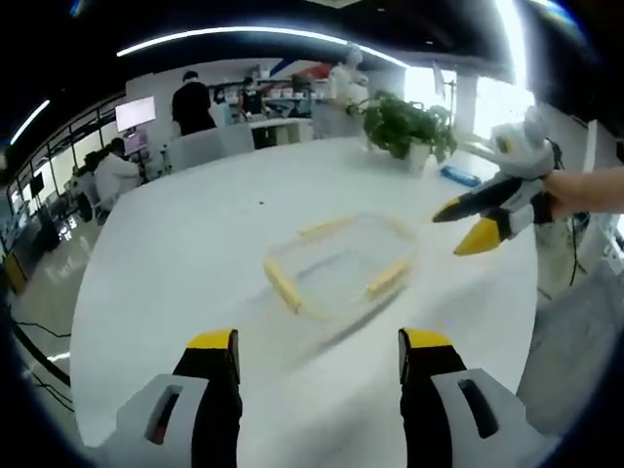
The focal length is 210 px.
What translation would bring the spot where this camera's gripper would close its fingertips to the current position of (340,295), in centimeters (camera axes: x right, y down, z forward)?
(3.3, 3.0, 14.6)

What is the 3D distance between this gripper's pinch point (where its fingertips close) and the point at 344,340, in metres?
0.118

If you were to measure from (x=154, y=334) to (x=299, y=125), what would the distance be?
3.058 metres

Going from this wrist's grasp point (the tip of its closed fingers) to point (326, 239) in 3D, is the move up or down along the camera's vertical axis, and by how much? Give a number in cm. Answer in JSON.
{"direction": "up", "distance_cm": 4.5}

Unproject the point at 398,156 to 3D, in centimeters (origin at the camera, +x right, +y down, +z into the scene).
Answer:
(29.2, -29.0, 67.5)

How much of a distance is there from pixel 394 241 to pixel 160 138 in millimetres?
4157

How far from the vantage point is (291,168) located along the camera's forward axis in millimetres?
756

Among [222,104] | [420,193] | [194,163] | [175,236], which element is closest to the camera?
[175,236]

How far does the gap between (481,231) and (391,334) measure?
15.3 centimetres

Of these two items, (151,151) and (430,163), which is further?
(151,151)

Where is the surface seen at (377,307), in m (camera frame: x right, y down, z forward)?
(0.078, 0.093, 0.250)

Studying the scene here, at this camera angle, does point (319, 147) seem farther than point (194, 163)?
Yes

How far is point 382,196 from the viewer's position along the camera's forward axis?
53.5cm

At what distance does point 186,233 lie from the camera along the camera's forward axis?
400mm

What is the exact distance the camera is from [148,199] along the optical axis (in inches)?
23.98

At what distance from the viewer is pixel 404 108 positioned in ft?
1.892

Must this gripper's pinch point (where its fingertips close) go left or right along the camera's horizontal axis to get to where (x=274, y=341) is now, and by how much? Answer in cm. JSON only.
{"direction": "left", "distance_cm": 4.7}

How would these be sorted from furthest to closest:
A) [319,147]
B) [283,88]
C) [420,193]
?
[283,88] > [319,147] > [420,193]

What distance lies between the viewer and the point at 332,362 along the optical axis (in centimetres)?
19.2

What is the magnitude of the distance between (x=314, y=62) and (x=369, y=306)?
512.8 centimetres

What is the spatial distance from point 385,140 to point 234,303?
691mm

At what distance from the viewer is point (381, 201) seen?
0.510 m

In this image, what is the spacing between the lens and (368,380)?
171 millimetres

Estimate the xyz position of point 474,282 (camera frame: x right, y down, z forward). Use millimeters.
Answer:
(263, 78, 270)

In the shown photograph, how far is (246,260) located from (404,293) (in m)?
0.251

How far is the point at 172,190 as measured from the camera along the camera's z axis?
25.69 inches
